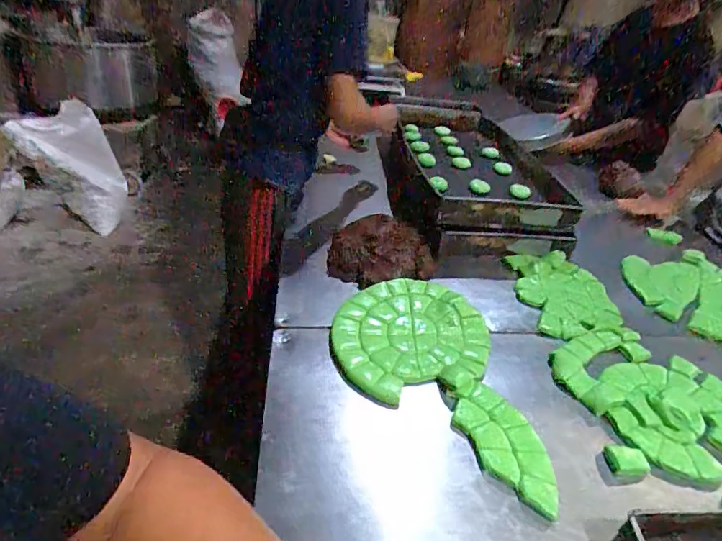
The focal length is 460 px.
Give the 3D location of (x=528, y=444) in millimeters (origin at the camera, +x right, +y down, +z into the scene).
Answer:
(246, 254, 669)

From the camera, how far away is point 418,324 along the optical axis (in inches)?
34.48

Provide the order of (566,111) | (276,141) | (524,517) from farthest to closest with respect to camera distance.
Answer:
(566,111) → (524,517) → (276,141)

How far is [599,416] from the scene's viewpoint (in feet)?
2.432

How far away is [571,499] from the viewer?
0.616m

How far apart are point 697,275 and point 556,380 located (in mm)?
616

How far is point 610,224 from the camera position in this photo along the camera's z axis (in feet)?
5.057

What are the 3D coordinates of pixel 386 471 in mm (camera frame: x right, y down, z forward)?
(36, 279, 634)

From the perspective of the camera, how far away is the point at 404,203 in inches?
42.29

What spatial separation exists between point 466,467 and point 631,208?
1.226 metres

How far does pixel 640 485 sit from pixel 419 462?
12.33 inches

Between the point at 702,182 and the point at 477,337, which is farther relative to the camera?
the point at 702,182

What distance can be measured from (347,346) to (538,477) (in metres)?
0.347

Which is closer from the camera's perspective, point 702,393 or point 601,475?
point 601,475

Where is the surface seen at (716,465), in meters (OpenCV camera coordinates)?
(0.534, 0.292, 0.686)

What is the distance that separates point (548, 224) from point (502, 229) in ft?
0.368

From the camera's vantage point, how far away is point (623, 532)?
1.852 ft

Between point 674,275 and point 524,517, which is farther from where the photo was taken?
point 674,275

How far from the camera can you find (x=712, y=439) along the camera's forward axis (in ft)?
2.367

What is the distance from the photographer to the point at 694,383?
81.8cm

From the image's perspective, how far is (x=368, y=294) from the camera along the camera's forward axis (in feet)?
3.070

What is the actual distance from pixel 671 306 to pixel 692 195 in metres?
0.583

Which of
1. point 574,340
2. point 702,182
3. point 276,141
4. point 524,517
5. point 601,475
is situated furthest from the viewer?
point 702,182
